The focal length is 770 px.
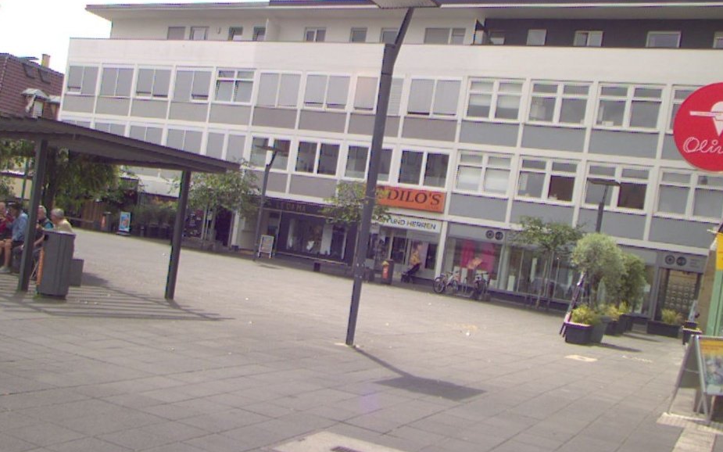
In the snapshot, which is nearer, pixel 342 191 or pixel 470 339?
pixel 470 339

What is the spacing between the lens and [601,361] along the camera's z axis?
1430 centimetres

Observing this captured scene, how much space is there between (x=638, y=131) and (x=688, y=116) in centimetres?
2533

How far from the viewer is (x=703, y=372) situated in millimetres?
8500

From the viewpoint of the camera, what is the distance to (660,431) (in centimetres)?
778

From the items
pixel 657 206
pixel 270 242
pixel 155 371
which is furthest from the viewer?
pixel 270 242

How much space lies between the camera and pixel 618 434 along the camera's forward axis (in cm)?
735

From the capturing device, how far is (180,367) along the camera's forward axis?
7.90 meters

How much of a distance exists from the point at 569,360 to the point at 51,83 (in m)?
56.3

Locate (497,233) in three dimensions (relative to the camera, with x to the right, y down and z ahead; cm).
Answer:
(619, 36, 3567)

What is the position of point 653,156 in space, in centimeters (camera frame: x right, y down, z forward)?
(1214, -278, 3286)

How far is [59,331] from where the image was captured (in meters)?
9.09

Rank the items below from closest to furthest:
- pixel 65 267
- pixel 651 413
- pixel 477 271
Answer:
pixel 651 413 → pixel 65 267 → pixel 477 271

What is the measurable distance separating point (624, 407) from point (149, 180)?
3968 cm

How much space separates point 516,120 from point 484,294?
8770mm

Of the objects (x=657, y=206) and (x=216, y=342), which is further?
(x=657, y=206)

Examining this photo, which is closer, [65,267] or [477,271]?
[65,267]

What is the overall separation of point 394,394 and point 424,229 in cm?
2958

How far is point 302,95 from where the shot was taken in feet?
134

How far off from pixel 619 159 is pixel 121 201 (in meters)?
30.7

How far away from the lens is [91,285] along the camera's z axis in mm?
14642

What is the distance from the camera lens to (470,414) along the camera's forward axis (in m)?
7.41

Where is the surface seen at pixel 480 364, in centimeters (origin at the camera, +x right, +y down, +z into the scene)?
(178, 199, 1155)
